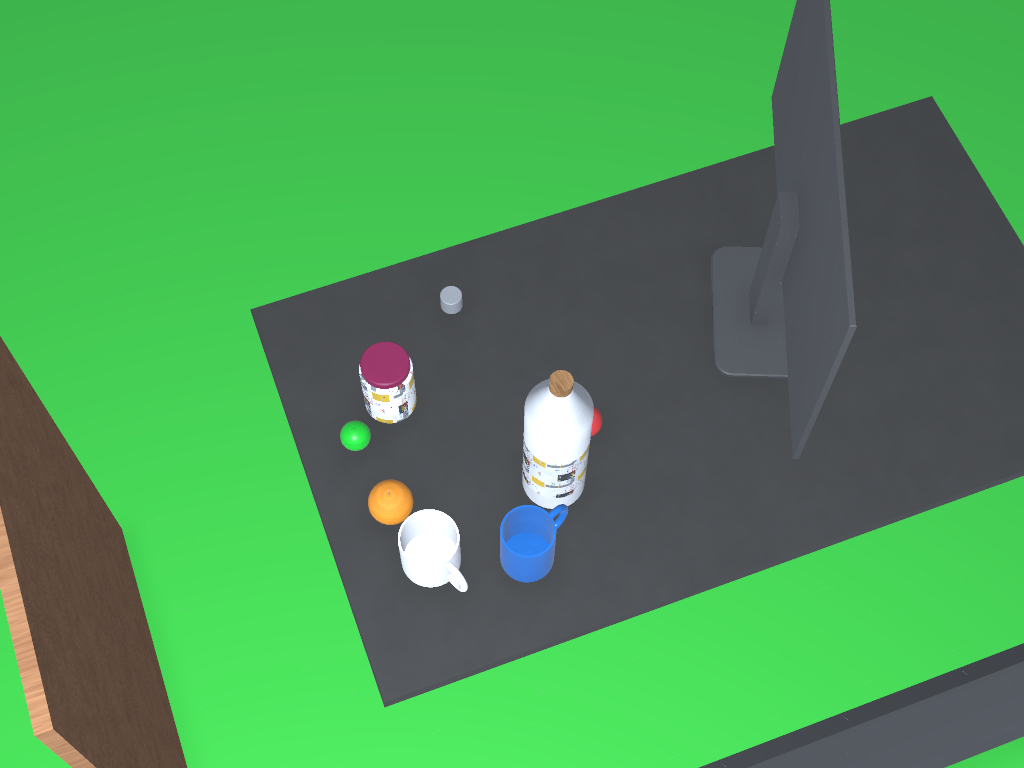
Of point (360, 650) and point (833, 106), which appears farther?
point (360, 650)

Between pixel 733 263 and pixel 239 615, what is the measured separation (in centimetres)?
109.3

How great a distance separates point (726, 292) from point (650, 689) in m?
0.774

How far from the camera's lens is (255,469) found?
9.191 ft

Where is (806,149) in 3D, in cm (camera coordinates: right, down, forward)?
(38.3, -30.5, 195.0)

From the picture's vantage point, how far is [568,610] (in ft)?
6.654

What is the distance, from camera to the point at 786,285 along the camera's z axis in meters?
2.070

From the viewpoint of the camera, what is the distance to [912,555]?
2.733 meters

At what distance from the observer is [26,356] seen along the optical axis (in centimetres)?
290.5

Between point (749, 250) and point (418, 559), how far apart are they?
693 millimetres

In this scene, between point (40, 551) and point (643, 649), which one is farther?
point (643, 649)

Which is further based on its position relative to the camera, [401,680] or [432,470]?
[432,470]

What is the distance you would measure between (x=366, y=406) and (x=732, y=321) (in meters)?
0.553

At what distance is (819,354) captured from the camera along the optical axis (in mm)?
1824

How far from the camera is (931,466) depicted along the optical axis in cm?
212.6

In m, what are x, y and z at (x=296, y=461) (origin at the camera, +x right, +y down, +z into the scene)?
(-0.403, 0.145, 2.809)

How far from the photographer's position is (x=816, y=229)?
6.122 ft

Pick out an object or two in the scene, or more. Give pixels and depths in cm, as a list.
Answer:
- cylinder [451, 299]: 220.8 cm
